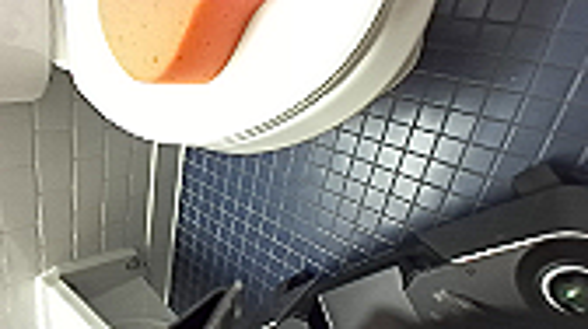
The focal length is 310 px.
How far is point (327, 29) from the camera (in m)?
0.23
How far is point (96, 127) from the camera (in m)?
0.81
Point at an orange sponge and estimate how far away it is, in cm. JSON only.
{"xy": [173, 36], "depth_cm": 23.2}
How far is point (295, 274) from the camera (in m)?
0.83
